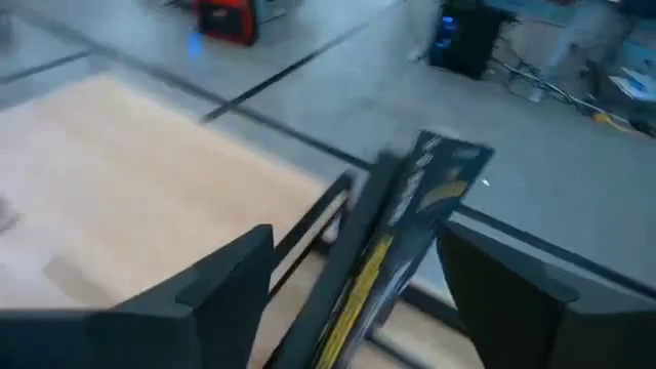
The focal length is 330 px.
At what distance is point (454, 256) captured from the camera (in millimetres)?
93

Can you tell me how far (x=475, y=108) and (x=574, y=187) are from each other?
77.7cm

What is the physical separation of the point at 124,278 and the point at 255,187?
138mm

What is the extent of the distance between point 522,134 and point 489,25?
773 mm

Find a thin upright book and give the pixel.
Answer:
(410, 220)

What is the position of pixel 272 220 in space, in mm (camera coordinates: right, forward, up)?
(-52, 309, -32)

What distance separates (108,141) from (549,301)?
17.31 inches

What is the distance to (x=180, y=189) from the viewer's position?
0.331m

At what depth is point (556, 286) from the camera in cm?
6.7

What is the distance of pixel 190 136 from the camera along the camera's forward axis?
39.4 cm

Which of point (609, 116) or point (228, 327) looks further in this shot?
point (609, 116)

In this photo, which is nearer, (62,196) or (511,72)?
(62,196)

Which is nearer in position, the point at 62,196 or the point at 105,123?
the point at 62,196

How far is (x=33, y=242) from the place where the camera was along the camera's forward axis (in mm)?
277

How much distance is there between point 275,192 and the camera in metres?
0.336

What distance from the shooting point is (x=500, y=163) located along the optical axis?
6.063ft

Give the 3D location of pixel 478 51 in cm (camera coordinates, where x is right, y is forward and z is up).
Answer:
(105.0, 231.6, 93.8)

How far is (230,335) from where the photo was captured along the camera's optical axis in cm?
7.0
